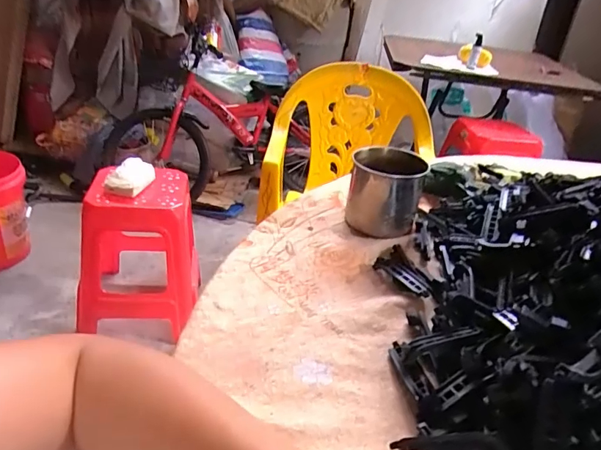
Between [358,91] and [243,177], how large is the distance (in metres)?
0.904

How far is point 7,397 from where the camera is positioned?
0.242 m

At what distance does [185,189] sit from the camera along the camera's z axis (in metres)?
1.353

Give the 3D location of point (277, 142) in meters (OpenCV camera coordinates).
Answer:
(-0.077, -0.276, 1.492)

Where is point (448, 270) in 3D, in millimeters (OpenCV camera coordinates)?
(160, 50, 498)

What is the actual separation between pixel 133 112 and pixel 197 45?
1.679 ft

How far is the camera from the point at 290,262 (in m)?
0.517

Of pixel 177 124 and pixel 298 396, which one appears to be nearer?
pixel 298 396

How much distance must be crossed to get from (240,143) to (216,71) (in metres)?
0.384

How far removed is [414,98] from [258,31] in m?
1.562

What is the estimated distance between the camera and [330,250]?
547 mm

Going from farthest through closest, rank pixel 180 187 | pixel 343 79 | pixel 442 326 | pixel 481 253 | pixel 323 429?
pixel 343 79 → pixel 180 187 → pixel 481 253 → pixel 442 326 → pixel 323 429

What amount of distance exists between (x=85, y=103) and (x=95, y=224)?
87.2 cm

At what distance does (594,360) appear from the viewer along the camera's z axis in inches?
12.53

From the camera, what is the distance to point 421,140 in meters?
1.556

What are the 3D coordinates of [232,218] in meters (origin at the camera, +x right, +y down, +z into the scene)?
(-0.322, -0.033, 2.089)

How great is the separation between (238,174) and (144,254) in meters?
0.829

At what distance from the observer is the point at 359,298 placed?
47.2 cm

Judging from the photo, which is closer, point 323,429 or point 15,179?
point 323,429

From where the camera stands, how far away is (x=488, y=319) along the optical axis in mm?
417

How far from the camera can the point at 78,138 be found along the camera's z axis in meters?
1.866

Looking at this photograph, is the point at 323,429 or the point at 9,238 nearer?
the point at 323,429

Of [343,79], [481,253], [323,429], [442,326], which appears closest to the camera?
[323,429]
